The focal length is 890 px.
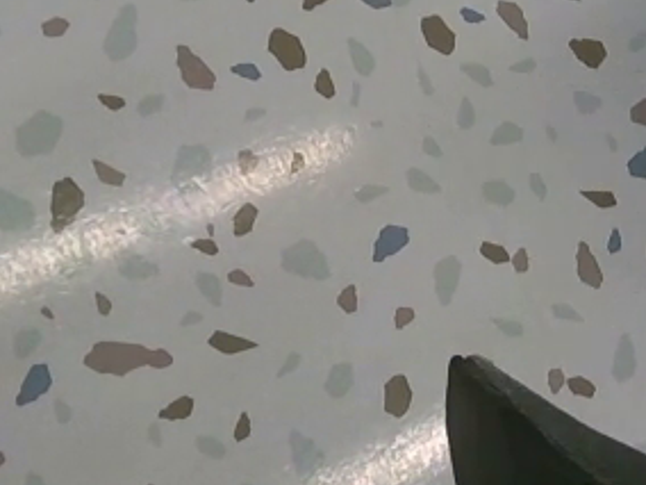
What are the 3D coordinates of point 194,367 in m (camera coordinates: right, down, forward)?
(-0.047, 0.046, 0.323)

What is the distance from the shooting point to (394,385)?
35.0 centimetres

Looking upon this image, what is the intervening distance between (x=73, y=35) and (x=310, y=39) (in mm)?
96

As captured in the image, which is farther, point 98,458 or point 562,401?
point 562,401

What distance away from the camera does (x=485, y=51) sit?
1.296 feet

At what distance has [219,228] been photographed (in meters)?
0.336

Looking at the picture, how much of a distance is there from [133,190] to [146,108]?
3.3 cm

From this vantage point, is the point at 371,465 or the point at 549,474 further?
the point at 371,465

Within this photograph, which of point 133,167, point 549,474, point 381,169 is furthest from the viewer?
point 381,169

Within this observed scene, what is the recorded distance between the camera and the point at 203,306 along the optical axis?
328mm

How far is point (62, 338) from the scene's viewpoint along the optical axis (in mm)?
308

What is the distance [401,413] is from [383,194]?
0.087 m

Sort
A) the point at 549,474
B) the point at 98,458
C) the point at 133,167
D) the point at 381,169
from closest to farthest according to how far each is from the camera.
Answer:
the point at 549,474 < the point at 98,458 < the point at 133,167 < the point at 381,169

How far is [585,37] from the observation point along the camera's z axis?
0.416 meters

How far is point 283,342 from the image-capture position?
337 mm

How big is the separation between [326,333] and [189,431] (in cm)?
6.4

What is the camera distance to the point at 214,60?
34.8 cm

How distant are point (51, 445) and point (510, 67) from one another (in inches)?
9.83

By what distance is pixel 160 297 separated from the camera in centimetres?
32.3

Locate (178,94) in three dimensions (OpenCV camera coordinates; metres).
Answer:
(-0.056, -0.057, 0.340)

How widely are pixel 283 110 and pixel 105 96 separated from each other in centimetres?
7.1

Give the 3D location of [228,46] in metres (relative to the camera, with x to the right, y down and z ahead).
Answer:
(-0.038, -0.078, 0.351)
